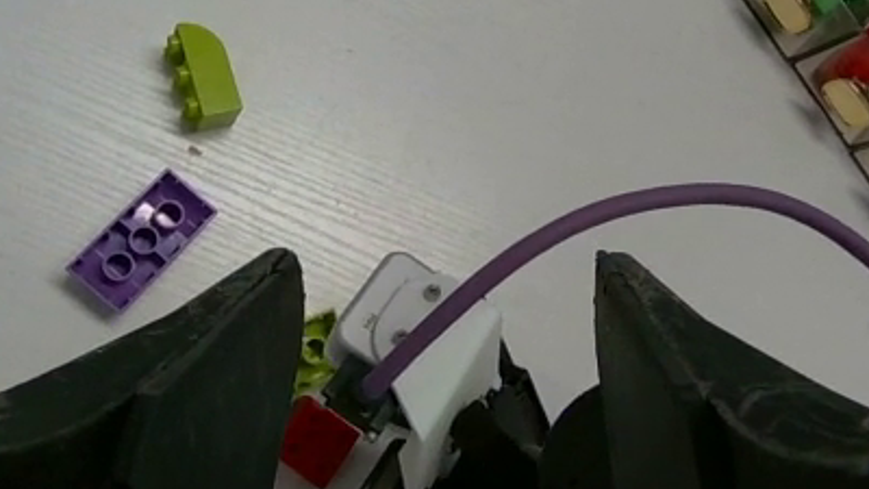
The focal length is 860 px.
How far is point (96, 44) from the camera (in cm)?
41.8
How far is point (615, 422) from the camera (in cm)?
12.1
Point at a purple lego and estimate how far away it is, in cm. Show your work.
Location: (161, 220)
Edges: (94, 290), (192, 191)
Apparent size = sqrt((192 - 94)**2 + (290 - 191)**2) = 139 px
Physical size ~ 6.2 cm
Depth = focal length * physical size / apparent size = 860 * 6.2 / 139 = 38.4 cm
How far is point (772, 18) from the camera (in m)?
0.59
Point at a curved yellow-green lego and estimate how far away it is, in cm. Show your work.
Location: (205, 83)
Edges: (188, 24), (216, 127)
Apparent size = sqrt((216 - 188)**2 + (127 - 24)**2) = 107 px
Physical size ~ 5.1 cm
Depth = focal length * physical size / apparent size = 860 * 5.1 / 107 = 41.0 cm
